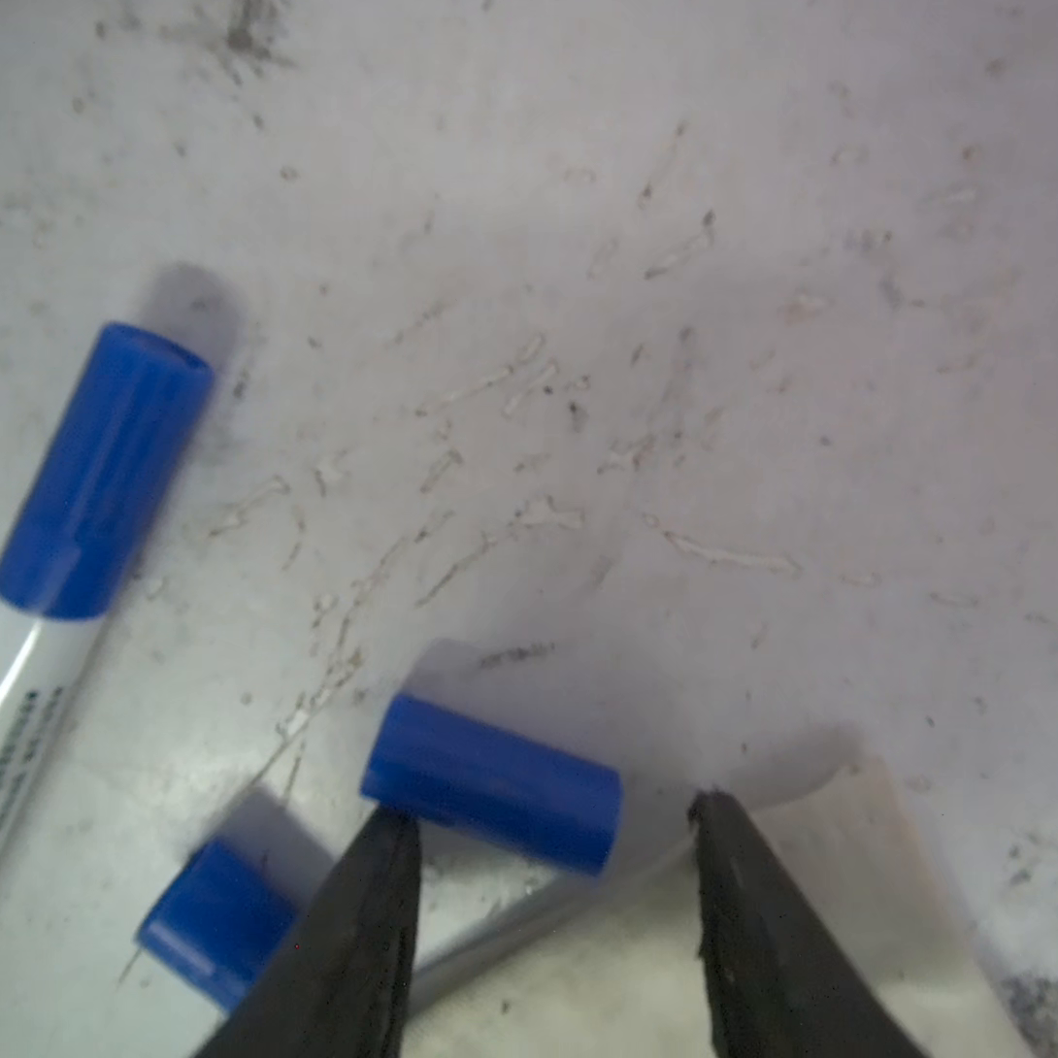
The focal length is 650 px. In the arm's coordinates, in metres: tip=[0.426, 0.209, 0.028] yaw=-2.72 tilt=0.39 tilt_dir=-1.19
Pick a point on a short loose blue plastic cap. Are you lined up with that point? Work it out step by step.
Short loose blue plastic cap: at (489, 797)
Where the gripper would land: (540, 830)
Offset right in the picture: about -0.006 m
Offset up in the picture: about 0.008 m
Picture right, in the arm's axes = (cos(yaw), sin(yaw)) = (cos(-2.72), sin(-2.72)) = (-0.912, -0.409)
Picture up, in the arm's axes = (-sin(yaw), cos(yaw)) = (0.409, -0.912)
Move = offset right * picture right + offset up * picture up = -0.006 * (-0.912, -0.409) + 0.008 * (0.409, -0.912) = (0.009, -0.005) m
Goal = tip + move = (0.426, 0.209) + (0.009, -0.005) = (0.435, 0.204) m
Distance to move = sqrt(0.009^2 + (-0.005)^2) = 0.010 m
Lined up (within 0.02 m)? 0.010 < 0.02, so yes
